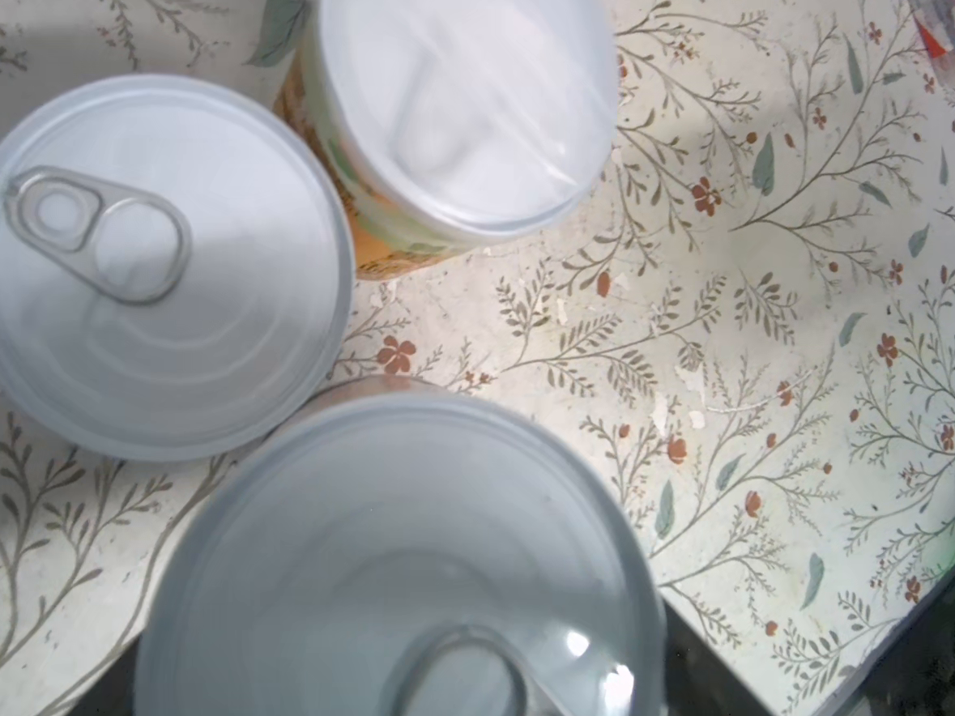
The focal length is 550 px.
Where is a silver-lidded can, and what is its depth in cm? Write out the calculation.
Pixel: (407, 625)
Edge pixels: (159, 589), (654, 589)
Apparent span = 654 − 159 = 495 px
True span ≈ 7.1 cm
Distance = focal length × true span ÷ apparent span = 550 × 7.1 ÷ 495 = 7.9 cm
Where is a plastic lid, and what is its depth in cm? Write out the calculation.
Pixel: (153, 254)
Edge pixels: (140, 459), (170, 77)
Apparent span = √((170 − 140)² + (459 − 77)²) = 383 px
True span ≈ 7.4 cm
Distance = focal length × true span ÷ apparent span = 550 × 7.4 ÷ 383 = 10.6 cm
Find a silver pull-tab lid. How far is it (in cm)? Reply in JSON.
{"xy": [94, 223], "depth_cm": 10.9}
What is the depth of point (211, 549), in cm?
7.3
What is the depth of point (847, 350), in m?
0.31
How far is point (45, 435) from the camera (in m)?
0.15
